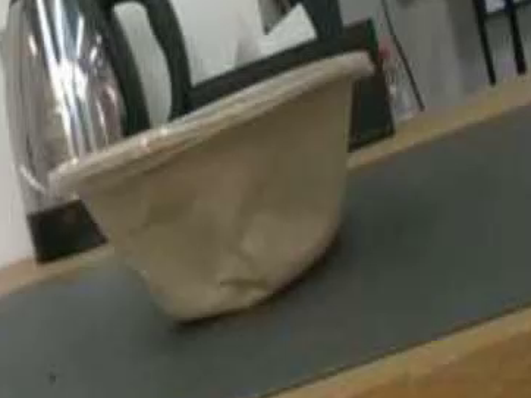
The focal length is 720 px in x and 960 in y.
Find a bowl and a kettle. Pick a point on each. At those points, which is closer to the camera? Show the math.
Bowl: at (217, 203), depth ≈ 31.1 cm
Kettle: at (75, 100), depth ≈ 77.7 cm
Compare the depths: 31.1 < 77.7
Answer: bowl
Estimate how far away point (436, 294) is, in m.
0.29
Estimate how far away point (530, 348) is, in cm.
24.1
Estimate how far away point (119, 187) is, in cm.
30.9
